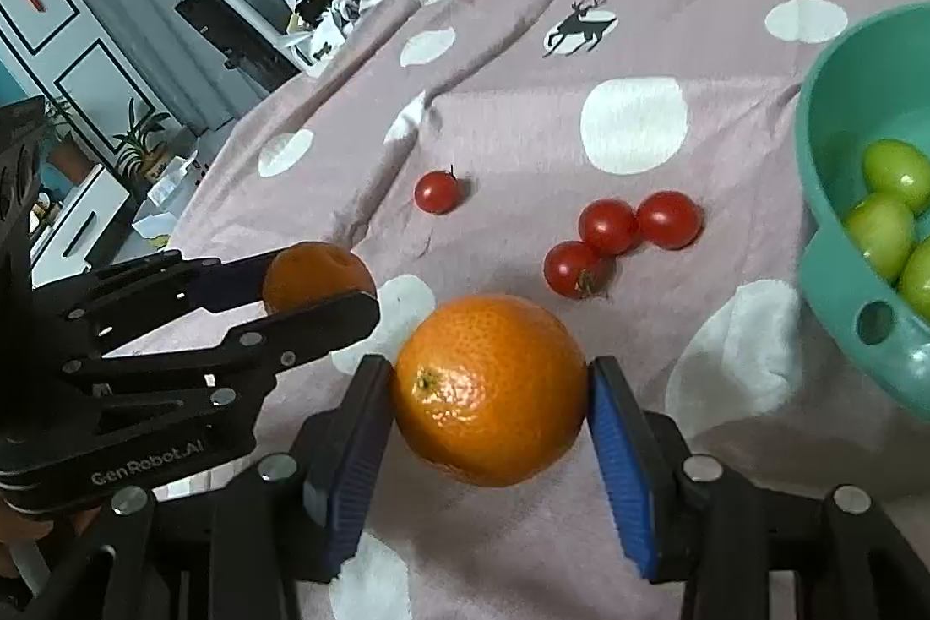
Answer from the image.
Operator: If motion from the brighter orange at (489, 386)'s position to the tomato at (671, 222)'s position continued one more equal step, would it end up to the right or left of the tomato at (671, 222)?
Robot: Right
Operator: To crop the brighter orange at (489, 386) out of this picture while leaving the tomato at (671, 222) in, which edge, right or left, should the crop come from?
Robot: Left
